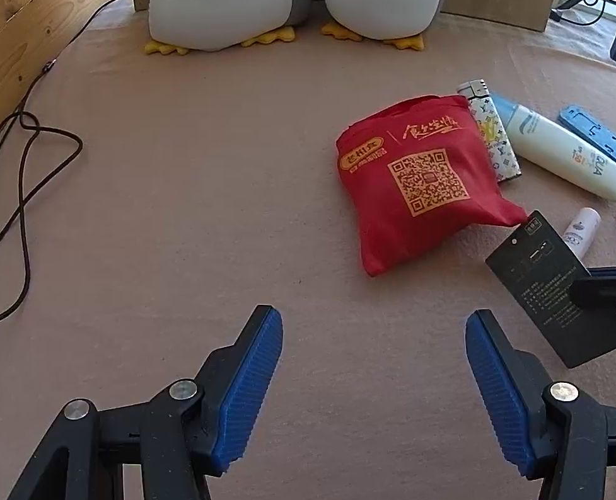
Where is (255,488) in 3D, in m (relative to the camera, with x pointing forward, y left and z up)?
(0.175, 0.033, -0.125)

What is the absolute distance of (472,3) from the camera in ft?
1.201

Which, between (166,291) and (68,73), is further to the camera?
(68,73)

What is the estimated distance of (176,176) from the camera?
10.68 inches

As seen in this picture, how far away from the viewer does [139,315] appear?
0.731ft

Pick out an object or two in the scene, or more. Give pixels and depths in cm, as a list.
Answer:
- desk [182,192]: 26.4 cm

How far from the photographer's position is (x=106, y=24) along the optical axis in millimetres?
404

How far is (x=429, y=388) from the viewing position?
0.195 metres

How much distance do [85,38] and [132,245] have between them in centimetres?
35.2

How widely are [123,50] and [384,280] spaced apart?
37.9cm

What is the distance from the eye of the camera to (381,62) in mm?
328

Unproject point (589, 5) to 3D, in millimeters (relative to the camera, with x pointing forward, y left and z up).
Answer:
(411, -444, 396)

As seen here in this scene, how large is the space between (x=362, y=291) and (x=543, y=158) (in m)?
0.173

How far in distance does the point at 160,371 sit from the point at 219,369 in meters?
0.138

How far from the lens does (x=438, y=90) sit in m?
0.307

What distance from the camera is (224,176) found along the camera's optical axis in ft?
0.882

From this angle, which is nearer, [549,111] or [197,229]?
[197,229]
